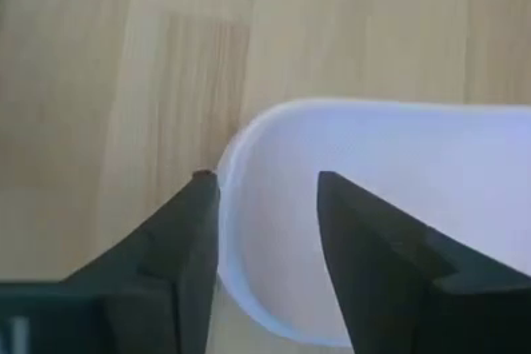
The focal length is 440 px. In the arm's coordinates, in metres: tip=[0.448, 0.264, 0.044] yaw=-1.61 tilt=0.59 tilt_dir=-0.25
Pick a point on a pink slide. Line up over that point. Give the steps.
Pink slide: at (248, 202)
Where the gripper would land: (248, 205)
Error right in the picture ≈ 0.000 m
Error up in the picture ≈ 0.001 m
Picture right, in the arm's axes = (cos(yaw), sin(yaw)) = (cos(-1.61), sin(-1.61)) = (-0.039, -0.999)
Picture up, in the arm's axes = (-sin(yaw), cos(yaw)) = (0.999, -0.039)
Move = error right × picture right + error up × picture up = 0.000 × (-0.039, -0.999) + 0.001 × (0.999, -0.039) = (0.001, 0.000) m
Goal = tip + move = (0.448, 0.264) + (0.001, 0.000) = (0.449, 0.264) m
Length of the move = √(0.001² + 0.000²) = 0.001 m
Lined up to begin with (within 0.02 m)? 0.001 < 0.02, so yes
